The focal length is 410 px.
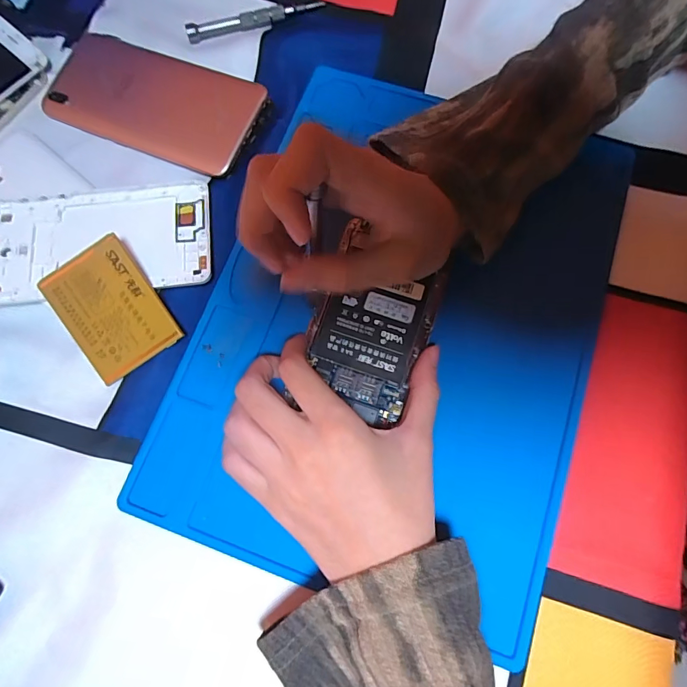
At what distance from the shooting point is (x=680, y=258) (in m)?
0.27

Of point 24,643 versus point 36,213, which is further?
point 36,213

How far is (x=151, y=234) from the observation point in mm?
262

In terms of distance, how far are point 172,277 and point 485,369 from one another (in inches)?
7.78

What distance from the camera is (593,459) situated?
235mm

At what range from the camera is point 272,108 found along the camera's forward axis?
0.29m

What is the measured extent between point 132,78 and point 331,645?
14.84 inches

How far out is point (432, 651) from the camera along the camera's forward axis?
0.559ft

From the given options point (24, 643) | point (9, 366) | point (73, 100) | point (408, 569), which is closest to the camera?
point (408, 569)

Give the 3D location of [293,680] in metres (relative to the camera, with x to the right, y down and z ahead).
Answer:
(-0.024, 0.160, 0.196)

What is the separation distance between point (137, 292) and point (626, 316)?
0.972ft

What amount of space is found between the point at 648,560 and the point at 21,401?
36.4 centimetres

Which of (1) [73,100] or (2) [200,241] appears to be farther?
(1) [73,100]

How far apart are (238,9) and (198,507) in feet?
1.15

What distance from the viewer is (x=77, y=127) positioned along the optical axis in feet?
0.97

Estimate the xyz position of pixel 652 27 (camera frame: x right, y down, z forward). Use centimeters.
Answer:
(17.9, -18.3, 24.0)

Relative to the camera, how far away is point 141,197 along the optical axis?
0.27 metres

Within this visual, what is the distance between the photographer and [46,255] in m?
0.26

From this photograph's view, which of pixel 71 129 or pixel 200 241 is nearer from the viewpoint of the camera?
pixel 200 241

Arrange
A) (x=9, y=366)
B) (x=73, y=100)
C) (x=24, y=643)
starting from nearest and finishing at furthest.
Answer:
1. (x=24, y=643)
2. (x=9, y=366)
3. (x=73, y=100)

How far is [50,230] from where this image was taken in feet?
0.86

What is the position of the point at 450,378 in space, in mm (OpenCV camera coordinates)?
(63, 20, 243)

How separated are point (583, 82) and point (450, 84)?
0.09 meters
